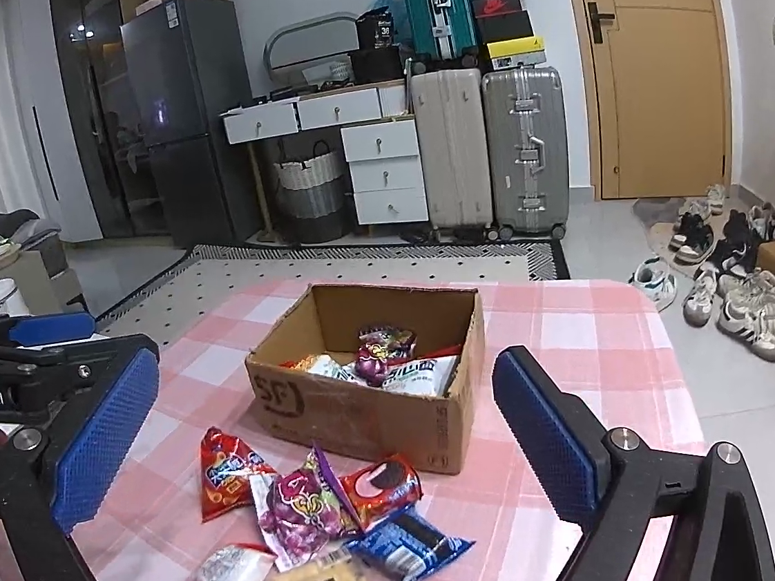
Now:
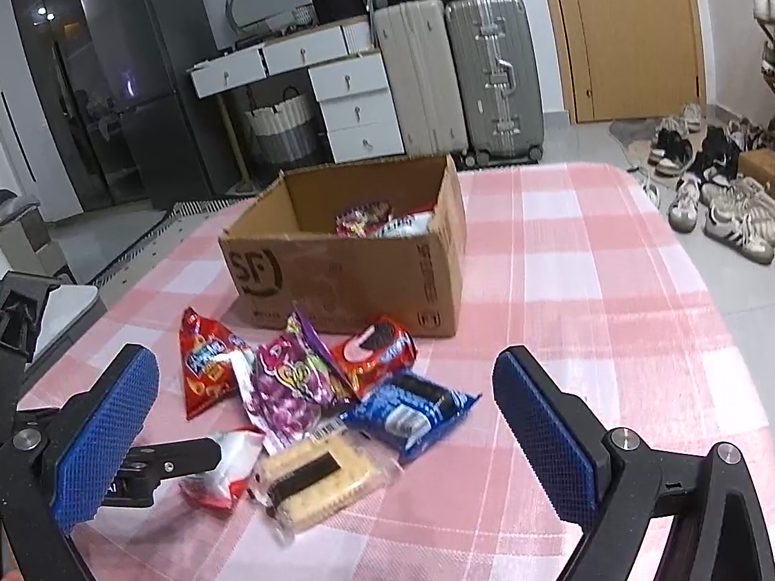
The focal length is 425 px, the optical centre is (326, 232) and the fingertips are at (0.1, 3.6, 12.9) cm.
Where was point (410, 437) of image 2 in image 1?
[406, 576]
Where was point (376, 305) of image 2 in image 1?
[391, 445]
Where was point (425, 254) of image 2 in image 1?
[443, 414]
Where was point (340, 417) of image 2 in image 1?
[346, 545]
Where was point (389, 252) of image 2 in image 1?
[408, 406]
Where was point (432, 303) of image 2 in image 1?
[442, 449]
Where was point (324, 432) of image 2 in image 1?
[330, 559]
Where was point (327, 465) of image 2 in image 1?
out of view
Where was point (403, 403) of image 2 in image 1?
[403, 544]
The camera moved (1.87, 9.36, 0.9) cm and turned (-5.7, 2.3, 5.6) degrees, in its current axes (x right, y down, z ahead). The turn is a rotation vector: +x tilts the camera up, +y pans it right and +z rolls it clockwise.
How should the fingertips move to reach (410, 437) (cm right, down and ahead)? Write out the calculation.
In image 1: (406, 576)
Lens distortion: too large to triangulate
Depth ≈ 26.2 cm
Right of the camera ≈ 5.8 cm
Down from the camera ≈ 14.0 cm
Offset = (right, down, depth) − fingertips = (5.8, 14.0, 26.2) − (0.1, 3.6, 12.9) = (5.7, 10.4, 13.3) cm
Between the fingers? no
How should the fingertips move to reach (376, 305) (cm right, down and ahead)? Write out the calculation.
In image 1: (391, 445)
Lens distortion: too large to triangulate
Depth ≈ 38.5 cm
Right of the camera = (x − centre x) × depth ÷ focal length = (376 − 326) × 38.5 ÷ 425 = 4.5 cm
Down from the camera = (y − centre y) × depth ÷ focal length = (305 − 232) × 38.5 ÷ 425 = 6.6 cm
Offset = (right, down, depth) − fingertips = (4.5, 6.6, 38.5) − (0.1, 3.6, 12.9) = (4.4, 3.0, 25.6) cm
Between the fingers? no
